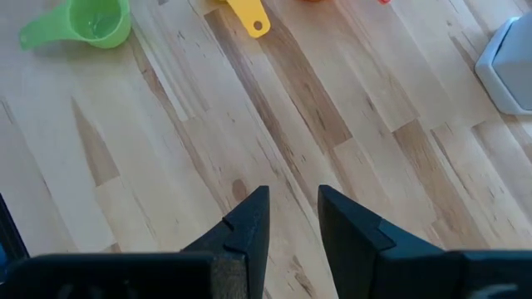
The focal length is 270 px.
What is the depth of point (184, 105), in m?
0.334
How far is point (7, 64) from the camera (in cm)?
33.6
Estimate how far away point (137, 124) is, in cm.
33.1
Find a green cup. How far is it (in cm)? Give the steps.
Position in the image: (91, 21)
Edge pixels: (26, 25), (130, 23)
Size in pixels = √((130 - 26)² + (25 - 23)²) = 104 px
Real size ≈ 11.8 cm
Distance from the camera = focal length × real size / size in pixels = 270 × 11.8 / 104 = 30.6 cm
